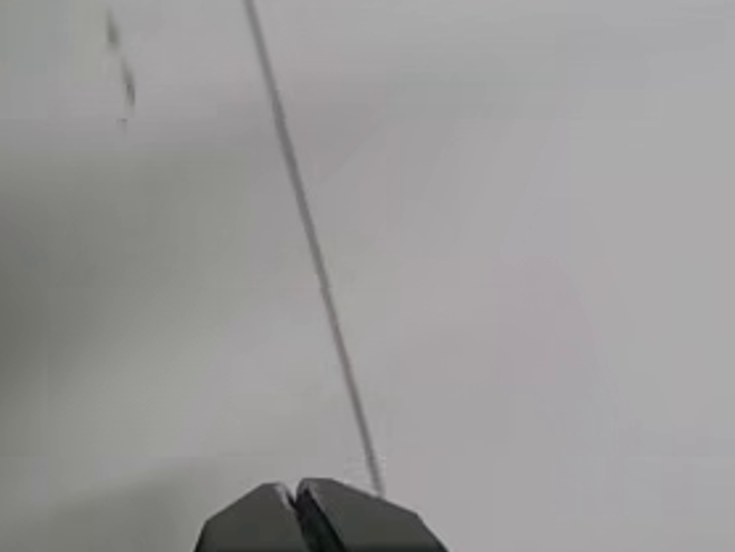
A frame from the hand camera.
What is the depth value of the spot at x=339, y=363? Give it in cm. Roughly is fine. That's 16 centimeters.
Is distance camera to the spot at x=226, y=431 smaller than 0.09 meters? no
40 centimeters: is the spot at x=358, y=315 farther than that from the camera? no
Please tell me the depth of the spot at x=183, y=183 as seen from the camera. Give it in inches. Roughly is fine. 6 inches.
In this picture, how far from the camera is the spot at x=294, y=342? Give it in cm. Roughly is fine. Close to 15 centimeters.
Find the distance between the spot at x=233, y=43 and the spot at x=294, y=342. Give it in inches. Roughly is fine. 2 inches or so.
